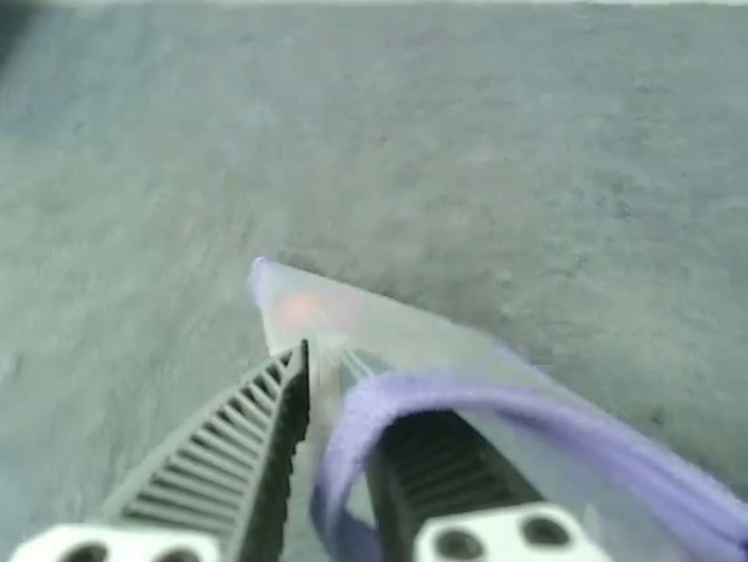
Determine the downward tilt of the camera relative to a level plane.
approx. 63°
